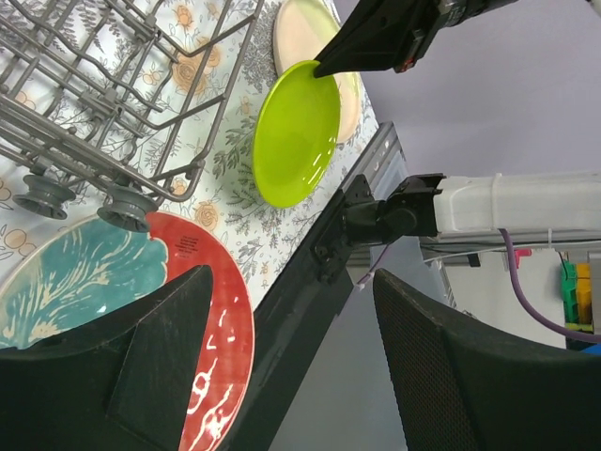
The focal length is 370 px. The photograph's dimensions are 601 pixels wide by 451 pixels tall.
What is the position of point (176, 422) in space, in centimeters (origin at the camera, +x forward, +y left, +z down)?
(10.6, 3.4, 5.6)

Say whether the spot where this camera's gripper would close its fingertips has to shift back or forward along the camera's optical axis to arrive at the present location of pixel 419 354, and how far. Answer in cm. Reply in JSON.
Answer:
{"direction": "back", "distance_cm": 5.8}

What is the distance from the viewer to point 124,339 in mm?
76

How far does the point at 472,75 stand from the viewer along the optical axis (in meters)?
0.621

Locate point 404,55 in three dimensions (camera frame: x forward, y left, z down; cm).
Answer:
(34.6, -10.5, -16.3)

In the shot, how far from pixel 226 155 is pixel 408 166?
515 mm

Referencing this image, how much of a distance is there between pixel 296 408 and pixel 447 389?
0.409 m

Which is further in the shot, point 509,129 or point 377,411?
point 509,129

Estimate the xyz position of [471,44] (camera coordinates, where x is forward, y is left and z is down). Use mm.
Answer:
(593, -291, -300)

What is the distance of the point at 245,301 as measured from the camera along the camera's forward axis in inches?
13.90

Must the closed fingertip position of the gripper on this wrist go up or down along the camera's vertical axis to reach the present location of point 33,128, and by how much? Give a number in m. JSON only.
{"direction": "up", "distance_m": 0.067}

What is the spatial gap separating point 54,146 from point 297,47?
38.8 centimetres

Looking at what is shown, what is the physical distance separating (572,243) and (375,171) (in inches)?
14.59

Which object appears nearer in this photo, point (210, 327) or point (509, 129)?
point (210, 327)

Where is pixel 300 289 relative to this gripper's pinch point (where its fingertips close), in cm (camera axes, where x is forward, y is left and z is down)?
(31.9, -1.1, 5.9)

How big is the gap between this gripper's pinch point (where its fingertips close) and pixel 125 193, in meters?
0.109

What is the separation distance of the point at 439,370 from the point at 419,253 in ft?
2.540

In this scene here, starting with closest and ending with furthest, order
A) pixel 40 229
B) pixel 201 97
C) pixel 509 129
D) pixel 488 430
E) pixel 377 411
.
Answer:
pixel 488 430 < pixel 40 229 < pixel 201 97 < pixel 377 411 < pixel 509 129

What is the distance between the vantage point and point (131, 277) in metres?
0.281

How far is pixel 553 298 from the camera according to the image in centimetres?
236.6

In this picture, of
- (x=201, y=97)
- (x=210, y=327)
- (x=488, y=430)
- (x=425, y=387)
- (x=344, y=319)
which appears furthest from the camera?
(x=344, y=319)

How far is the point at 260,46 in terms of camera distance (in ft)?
1.460

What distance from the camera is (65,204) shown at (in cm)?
25.9

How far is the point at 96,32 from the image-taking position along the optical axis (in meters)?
0.284

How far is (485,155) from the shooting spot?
701mm

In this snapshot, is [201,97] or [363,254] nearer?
[201,97]

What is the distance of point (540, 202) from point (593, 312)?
2419mm
